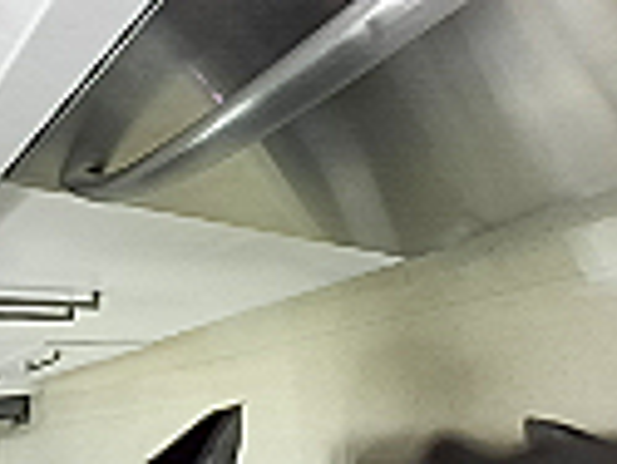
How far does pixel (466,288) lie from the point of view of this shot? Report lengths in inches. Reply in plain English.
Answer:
The depth is 36.2 inches.
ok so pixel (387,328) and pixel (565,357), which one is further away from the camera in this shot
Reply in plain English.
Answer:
I think pixel (387,328).
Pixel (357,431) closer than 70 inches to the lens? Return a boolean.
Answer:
True
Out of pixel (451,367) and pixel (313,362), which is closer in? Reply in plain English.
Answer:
Pixel (451,367) is in front.
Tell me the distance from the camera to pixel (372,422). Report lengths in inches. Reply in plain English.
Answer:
About 39.9 inches from the camera.
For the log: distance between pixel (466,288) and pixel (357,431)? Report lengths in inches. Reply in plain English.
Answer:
Somewhere around 16.7 inches.
